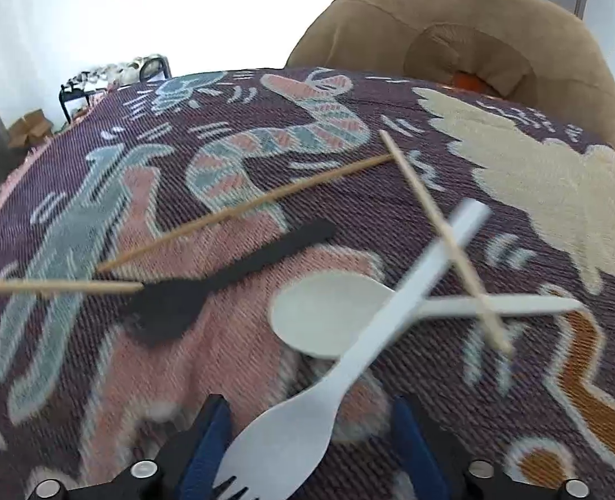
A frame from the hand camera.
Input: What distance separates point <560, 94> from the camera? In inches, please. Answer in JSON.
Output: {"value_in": 14.6}
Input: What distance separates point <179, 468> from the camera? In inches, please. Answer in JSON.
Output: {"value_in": 2.7}
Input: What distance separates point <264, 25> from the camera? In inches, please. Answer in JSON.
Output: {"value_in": 52.3}
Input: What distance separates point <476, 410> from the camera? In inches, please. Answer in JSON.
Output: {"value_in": 4.3}
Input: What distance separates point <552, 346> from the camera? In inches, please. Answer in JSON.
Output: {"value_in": 4.9}
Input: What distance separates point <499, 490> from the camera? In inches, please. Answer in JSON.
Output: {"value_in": 2.2}
